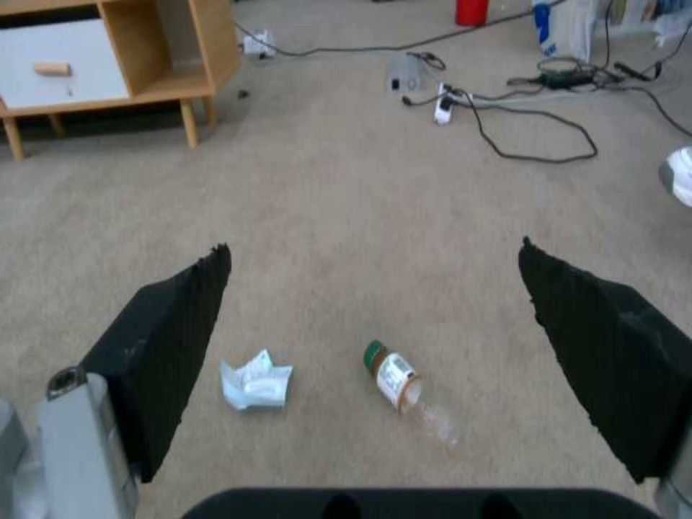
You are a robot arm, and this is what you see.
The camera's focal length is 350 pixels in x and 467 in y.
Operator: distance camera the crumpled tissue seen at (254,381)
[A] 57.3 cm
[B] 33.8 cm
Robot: A
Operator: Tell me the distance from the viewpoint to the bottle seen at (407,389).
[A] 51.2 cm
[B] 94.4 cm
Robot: A
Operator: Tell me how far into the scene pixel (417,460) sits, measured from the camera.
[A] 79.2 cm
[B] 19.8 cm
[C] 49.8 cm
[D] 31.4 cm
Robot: C
